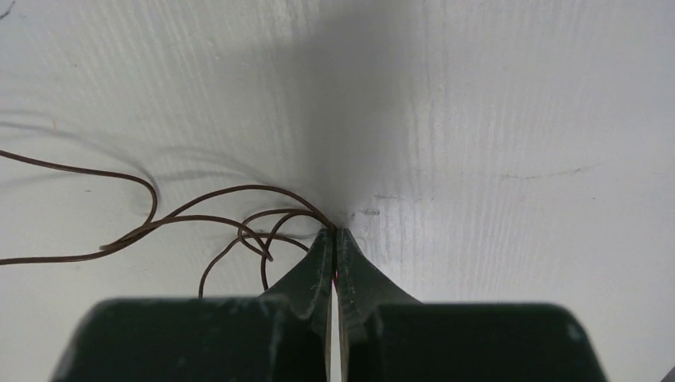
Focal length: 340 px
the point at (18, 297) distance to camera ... 0.191 metres
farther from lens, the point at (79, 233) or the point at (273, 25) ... the point at (79, 233)
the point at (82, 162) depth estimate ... 0.137 metres
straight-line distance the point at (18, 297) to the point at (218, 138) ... 0.169 metres
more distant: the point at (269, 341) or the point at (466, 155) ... the point at (466, 155)
